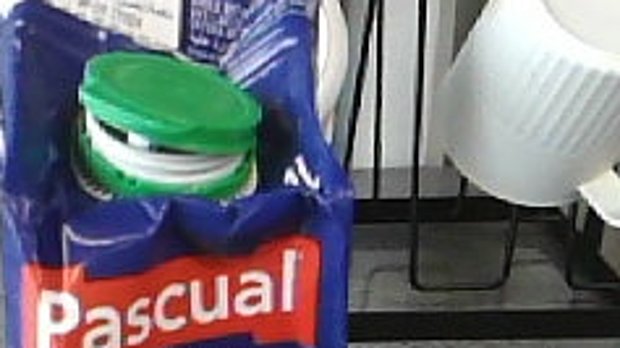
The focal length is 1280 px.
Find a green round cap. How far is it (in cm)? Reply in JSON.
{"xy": [168, 100], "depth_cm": 20.7}
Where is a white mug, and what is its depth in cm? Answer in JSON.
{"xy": [592, 22], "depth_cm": 46.9}
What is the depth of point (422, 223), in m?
0.647
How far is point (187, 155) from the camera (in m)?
0.204
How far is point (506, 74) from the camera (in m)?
0.488
